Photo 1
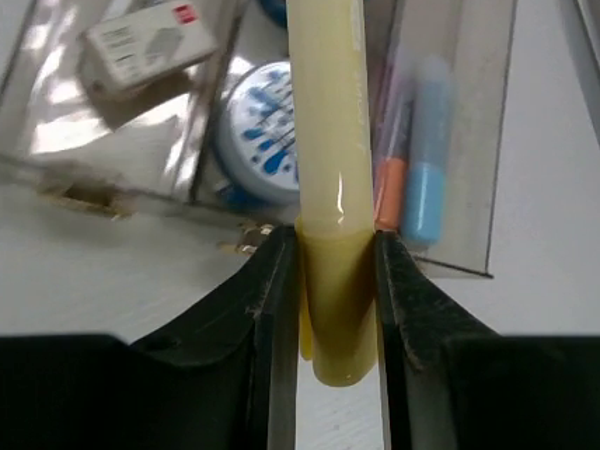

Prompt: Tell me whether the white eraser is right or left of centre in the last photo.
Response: left

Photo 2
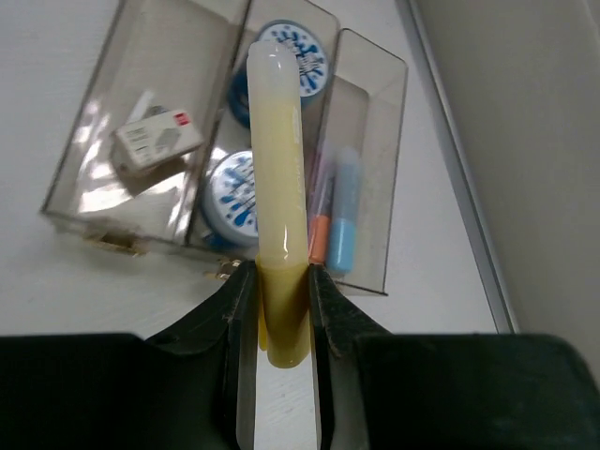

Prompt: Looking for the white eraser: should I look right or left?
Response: left

